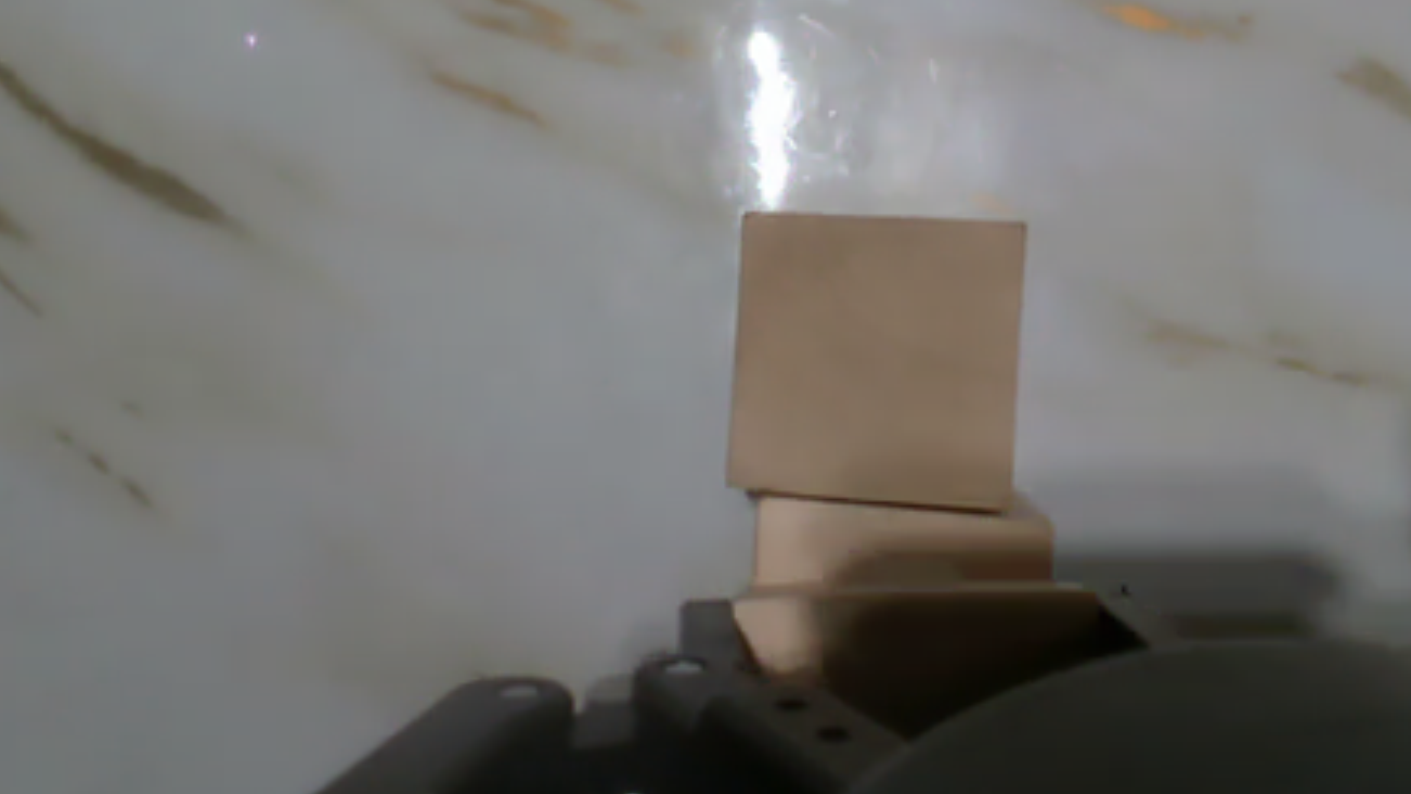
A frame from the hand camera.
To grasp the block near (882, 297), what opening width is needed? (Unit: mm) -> 47
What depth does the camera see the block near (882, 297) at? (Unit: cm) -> 24.9
